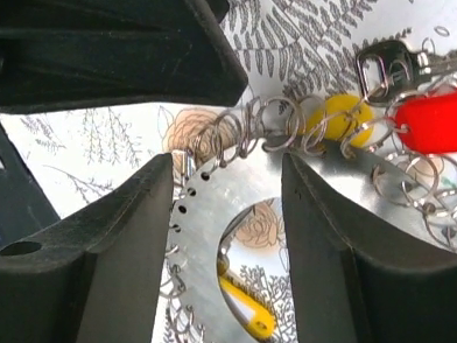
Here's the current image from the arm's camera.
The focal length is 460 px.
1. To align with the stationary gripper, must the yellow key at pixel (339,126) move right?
No.
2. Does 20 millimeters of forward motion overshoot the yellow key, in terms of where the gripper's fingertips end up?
No.
